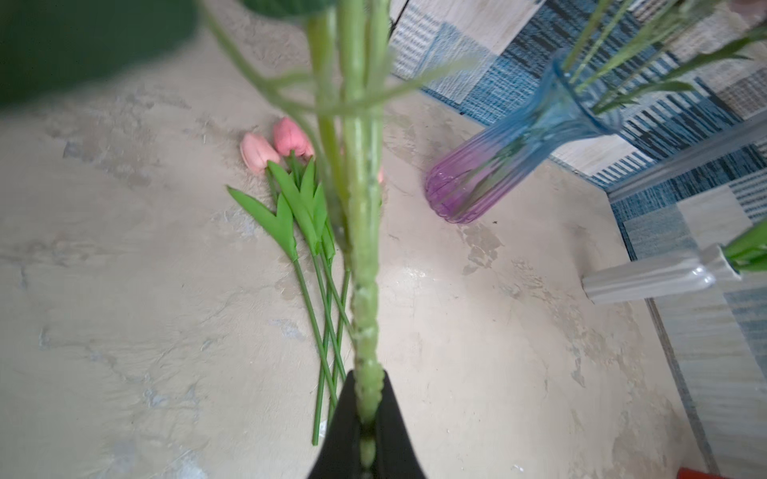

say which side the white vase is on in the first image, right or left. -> Right
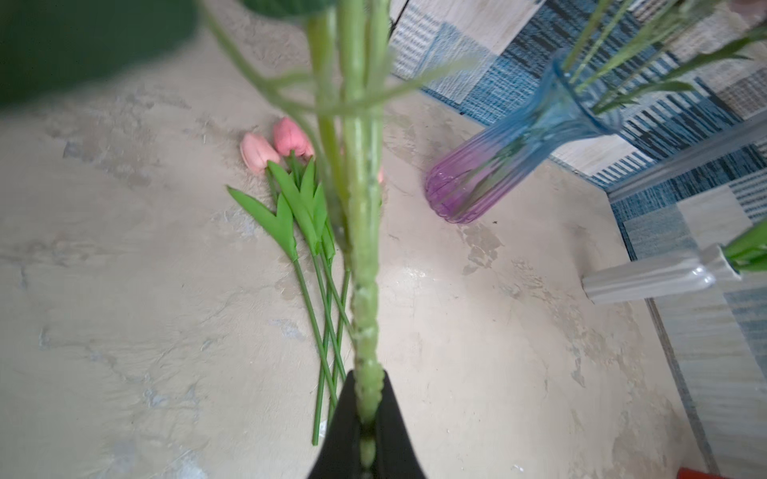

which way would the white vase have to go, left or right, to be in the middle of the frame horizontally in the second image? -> Left
